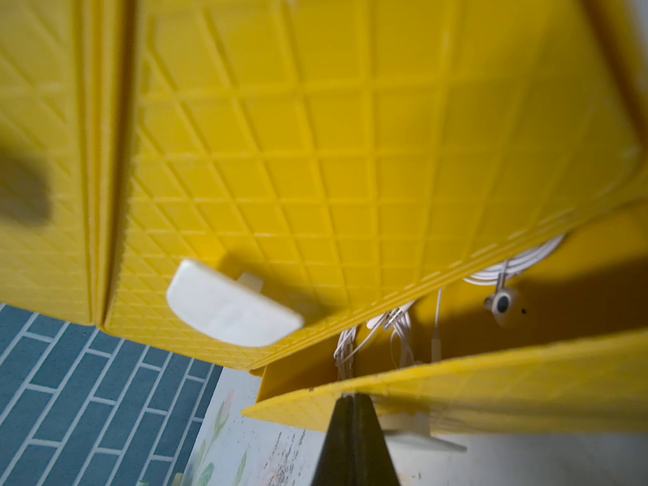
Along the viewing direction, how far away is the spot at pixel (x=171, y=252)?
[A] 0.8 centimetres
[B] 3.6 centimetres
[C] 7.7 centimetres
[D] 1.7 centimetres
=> C
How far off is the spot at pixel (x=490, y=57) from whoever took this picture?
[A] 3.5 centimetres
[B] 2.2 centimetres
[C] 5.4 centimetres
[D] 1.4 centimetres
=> A
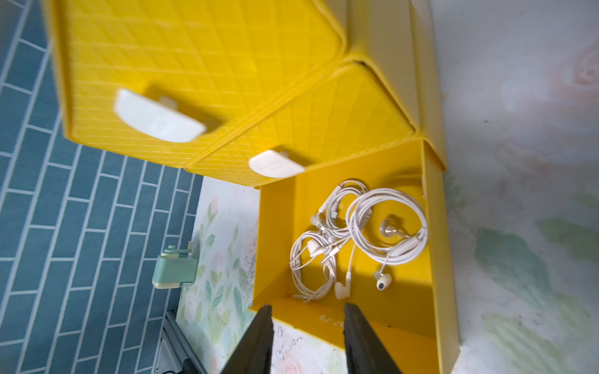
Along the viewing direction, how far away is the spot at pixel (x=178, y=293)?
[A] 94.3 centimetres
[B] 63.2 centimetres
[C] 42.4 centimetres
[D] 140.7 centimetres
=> B
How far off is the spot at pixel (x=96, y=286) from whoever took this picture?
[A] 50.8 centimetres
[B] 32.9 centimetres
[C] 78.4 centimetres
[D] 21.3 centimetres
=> A
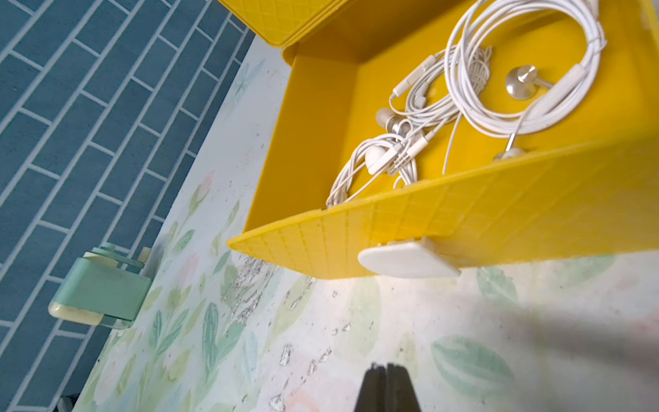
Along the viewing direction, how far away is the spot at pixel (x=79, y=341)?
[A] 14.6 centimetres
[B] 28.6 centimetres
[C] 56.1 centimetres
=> C
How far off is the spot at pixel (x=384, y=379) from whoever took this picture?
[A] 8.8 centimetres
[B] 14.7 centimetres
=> A
